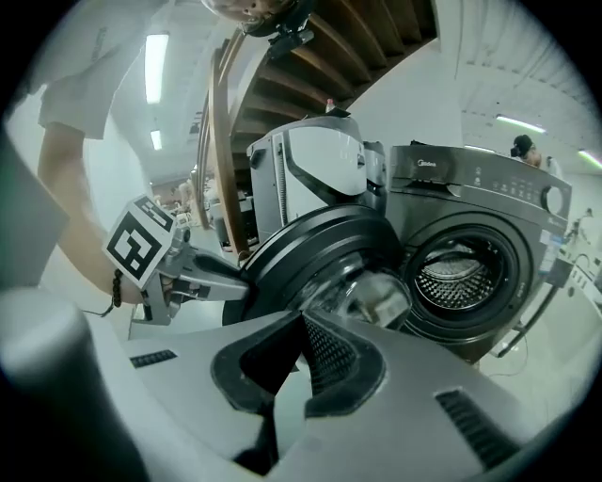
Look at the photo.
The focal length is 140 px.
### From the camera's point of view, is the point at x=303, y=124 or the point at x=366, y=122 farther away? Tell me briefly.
It would be the point at x=366, y=122.

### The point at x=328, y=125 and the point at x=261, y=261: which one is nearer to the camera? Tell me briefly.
Going with the point at x=261, y=261.

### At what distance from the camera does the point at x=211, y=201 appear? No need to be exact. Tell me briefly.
Its depth is about 1.52 m.

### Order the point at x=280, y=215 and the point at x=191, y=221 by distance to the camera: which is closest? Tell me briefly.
It looks like the point at x=280, y=215 is nearer.

